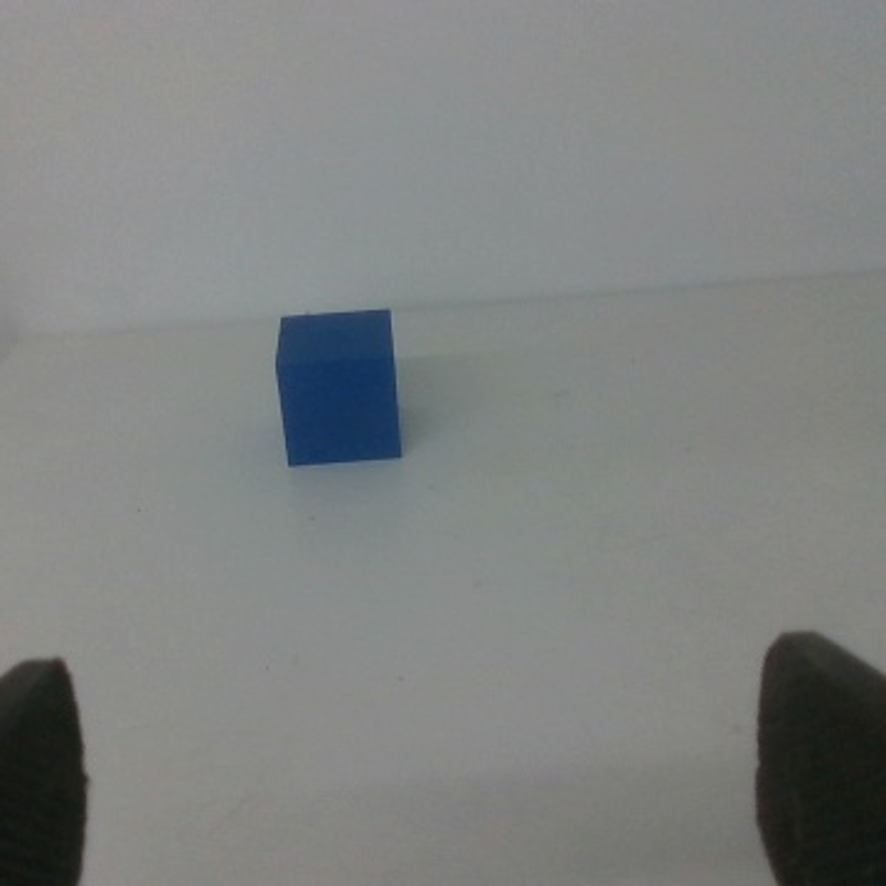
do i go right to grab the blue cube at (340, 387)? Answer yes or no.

No.

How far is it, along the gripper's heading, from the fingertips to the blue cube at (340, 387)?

34.9 cm.

